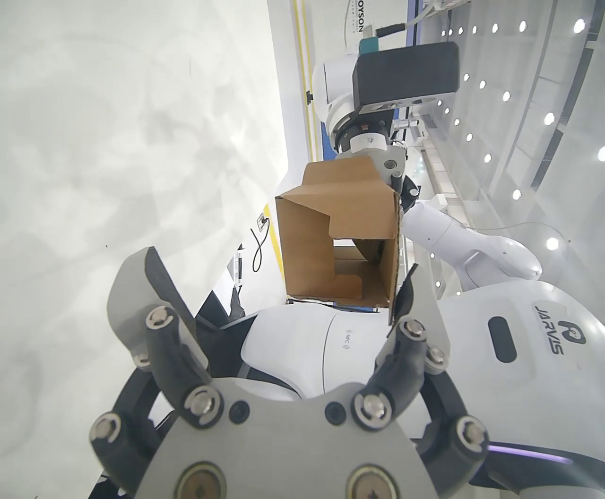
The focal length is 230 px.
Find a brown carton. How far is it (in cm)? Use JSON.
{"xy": [307, 254], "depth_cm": 16.5}
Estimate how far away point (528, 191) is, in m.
3.862
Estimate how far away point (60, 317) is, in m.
0.188
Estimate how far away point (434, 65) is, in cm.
13.5
